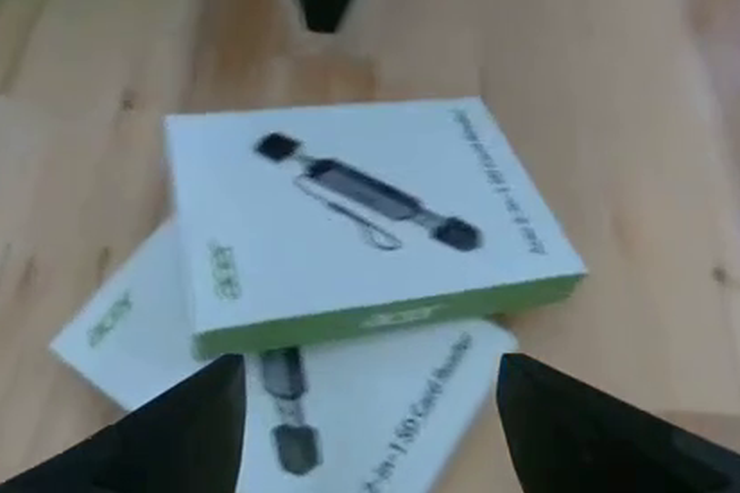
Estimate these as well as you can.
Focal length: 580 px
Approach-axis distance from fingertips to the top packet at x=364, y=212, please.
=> About 7.3 cm.
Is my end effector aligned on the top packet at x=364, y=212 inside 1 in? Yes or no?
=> Yes
